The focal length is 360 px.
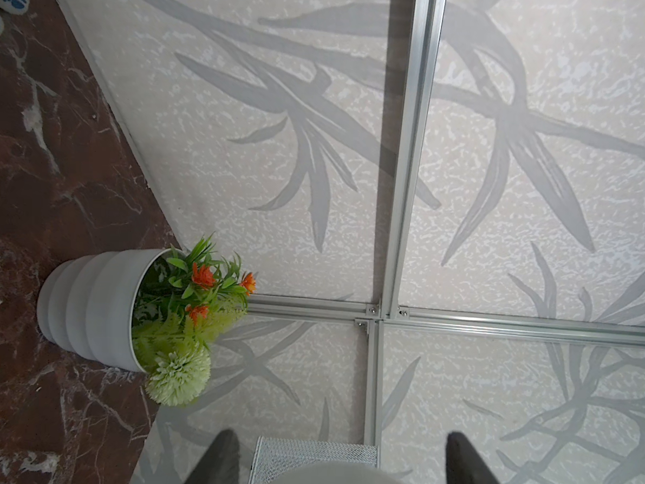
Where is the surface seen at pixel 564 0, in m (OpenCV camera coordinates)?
(0.245, -0.229, 0.351)

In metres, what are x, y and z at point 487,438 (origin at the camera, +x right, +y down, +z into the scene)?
(0.290, 0.320, 0.612)

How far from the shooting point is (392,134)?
1.604 feet

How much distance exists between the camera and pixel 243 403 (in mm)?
689

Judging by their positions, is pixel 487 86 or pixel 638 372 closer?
pixel 487 86

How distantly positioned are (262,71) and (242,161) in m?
0.141

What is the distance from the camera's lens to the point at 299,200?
0.600 m

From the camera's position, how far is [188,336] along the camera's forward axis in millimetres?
384

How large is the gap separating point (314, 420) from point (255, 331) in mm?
214

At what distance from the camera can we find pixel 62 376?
1.427 feet

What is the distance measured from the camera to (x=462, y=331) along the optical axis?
0.732m

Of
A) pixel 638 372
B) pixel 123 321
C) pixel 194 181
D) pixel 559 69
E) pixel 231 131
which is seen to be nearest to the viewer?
pixel 123 321

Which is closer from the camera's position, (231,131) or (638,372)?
(231,131)

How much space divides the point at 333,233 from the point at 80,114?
0.379m

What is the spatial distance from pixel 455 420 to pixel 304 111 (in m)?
0.550

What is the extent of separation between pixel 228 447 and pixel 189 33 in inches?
18.32

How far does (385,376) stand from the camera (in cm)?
69.3

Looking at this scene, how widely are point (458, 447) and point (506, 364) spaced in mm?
715

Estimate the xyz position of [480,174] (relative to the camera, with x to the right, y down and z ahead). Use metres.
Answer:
(0.228, -0.090, 0.508)

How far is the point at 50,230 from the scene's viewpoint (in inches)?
16.12

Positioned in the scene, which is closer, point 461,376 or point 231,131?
point 231,131

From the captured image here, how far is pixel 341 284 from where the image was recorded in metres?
0.740

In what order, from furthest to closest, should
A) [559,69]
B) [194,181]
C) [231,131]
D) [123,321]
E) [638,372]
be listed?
[638,372], [194,181], [231,131], [559,69], [123,321]
